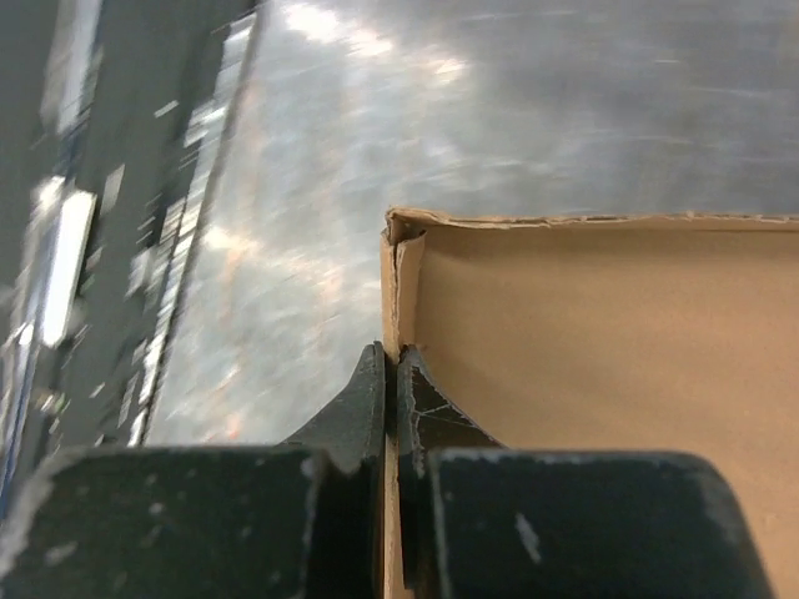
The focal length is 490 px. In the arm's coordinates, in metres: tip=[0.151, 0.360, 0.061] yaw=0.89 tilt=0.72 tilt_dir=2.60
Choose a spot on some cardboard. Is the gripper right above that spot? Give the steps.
Cardboard: pixel (578, 333)
Spot straight below the gripper: (404, 330)
Gap right in the image ≈ 0.065 m
Gap up in the image ≈ -0.001 m
Image right, in the arm's axes = (cos(yaw), sin(yaw)) = (cos(0.89), sin(0.89)) = (0.629, 0.777)
Image up, in the arm's axes = (-sin(yaw), cos(yaw)) = (-0.777, 0.629)
Move = gap right × image right + gap up × image up = 0.065 × (0.629, 0.777) + (-0.001) × (-0.777, 0.629) = (0.042, 0.050) m
Target = tip + move = (0.151, 0.360) + (0.042, 0.050) = (0.193, 0.410) m
Distance to move = √(0.042² + 0.050²) = 0.065 m
Lined up (within 0.02 m)? 0.065 ≥ 0.02, so no
